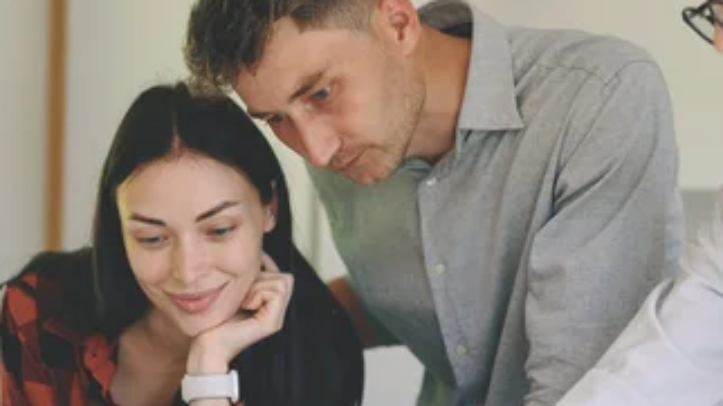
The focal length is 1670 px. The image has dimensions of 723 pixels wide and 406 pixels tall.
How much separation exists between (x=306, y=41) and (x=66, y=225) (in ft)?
7.50

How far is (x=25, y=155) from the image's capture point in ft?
12.9

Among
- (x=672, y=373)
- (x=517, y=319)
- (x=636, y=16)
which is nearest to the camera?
(x=672, y=373)

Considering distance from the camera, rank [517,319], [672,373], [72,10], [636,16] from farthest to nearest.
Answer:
1. [72,10]
2. [636,16]
3. [517,319]
4. [672,373]

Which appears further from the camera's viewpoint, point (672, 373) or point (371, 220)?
point (371, 220)

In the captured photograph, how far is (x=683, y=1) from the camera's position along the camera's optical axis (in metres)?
2.90

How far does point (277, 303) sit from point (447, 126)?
304 millimetres

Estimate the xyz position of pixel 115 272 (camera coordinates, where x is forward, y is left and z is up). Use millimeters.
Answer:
(2093, 307, -87)

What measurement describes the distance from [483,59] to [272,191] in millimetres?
334

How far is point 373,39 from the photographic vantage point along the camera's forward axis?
1.81 metres

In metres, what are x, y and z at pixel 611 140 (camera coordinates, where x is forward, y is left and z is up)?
(1.75, -0.26, 0.07)

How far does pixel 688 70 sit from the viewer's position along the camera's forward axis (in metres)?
2.90

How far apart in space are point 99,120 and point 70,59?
7.0 inches

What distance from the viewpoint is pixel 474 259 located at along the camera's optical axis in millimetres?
1886

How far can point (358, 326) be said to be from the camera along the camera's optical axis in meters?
2.18

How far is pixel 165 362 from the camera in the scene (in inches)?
83.7

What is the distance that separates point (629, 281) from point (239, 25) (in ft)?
1.59

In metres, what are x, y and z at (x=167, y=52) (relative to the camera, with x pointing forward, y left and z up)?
(3.73, 0.43, 0.34)

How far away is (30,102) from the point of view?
3927mm

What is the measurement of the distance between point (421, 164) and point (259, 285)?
255 mm

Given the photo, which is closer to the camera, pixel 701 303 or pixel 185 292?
pixel 701 303

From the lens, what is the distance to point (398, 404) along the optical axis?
330 cm

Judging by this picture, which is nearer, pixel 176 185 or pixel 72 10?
pixel 176 185
